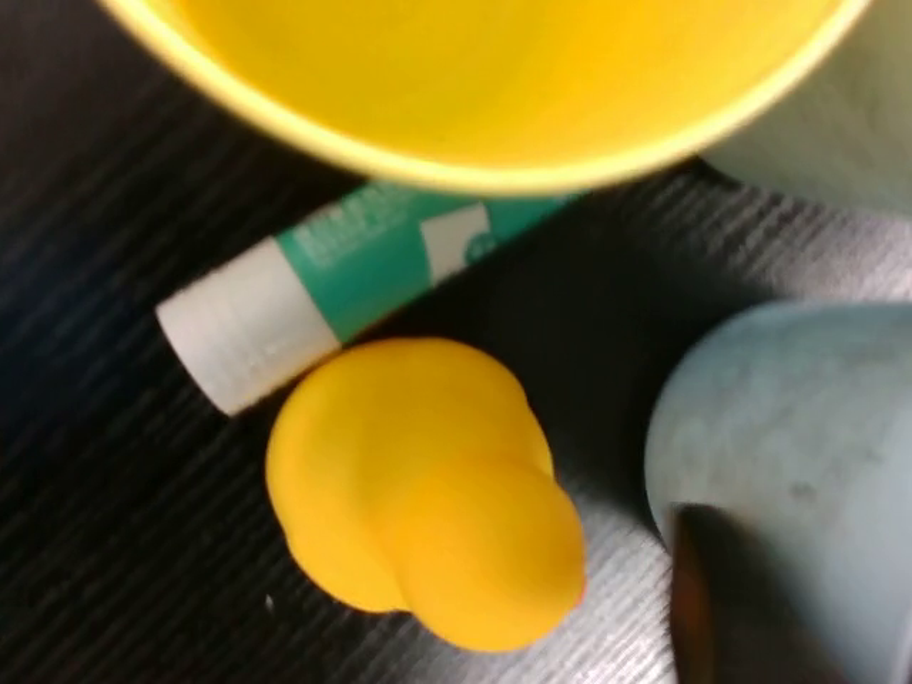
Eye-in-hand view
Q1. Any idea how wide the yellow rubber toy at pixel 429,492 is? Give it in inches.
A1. 1.7in

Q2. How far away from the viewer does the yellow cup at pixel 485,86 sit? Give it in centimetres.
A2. 13.9cm

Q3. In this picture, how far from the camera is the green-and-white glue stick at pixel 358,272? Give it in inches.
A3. 5.1in

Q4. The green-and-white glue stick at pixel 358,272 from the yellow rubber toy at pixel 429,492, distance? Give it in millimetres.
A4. 34mm

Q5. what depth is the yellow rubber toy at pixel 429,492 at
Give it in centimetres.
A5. 12.0cm

